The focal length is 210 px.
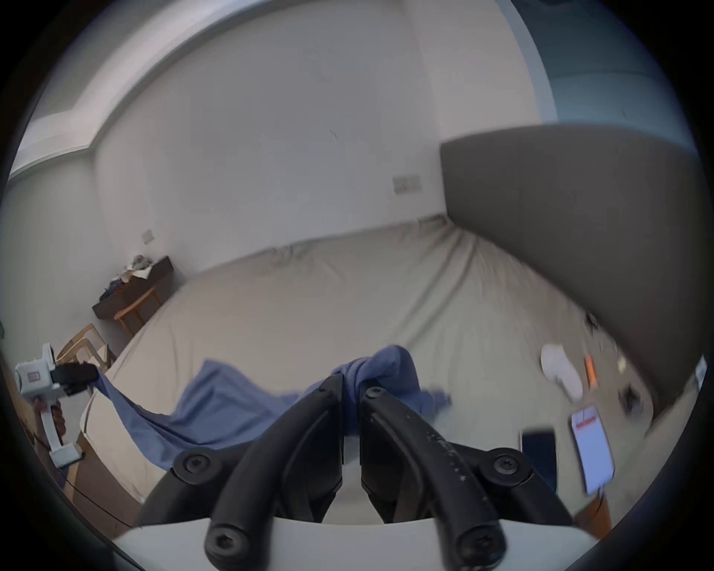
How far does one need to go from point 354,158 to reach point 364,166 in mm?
83

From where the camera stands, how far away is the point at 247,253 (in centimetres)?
144.5

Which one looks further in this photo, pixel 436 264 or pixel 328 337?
pixel 436 264

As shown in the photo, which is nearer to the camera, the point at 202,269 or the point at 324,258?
the point at 324,258

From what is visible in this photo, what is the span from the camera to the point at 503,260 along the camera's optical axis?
2.334 feet

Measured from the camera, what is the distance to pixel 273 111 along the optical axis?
0.973 m

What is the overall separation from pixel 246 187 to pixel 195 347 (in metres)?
1.087

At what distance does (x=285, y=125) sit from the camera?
1.033 meters

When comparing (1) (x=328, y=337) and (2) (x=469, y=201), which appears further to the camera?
(2) (x=469, y=201)

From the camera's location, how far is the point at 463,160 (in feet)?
2.843

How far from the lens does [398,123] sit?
1057 millimetres

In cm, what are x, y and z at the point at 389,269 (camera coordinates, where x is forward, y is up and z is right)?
(82.9, 6.4, 13.0)

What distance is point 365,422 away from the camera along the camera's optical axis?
76mm

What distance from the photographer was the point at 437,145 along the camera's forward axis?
1.117m

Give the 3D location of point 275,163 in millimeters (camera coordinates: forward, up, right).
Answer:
(1152, 791, -530)

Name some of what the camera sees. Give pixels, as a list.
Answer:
- bunched blue fabric (370,368)

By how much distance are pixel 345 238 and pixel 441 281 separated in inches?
30.54

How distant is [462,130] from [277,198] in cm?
120.8
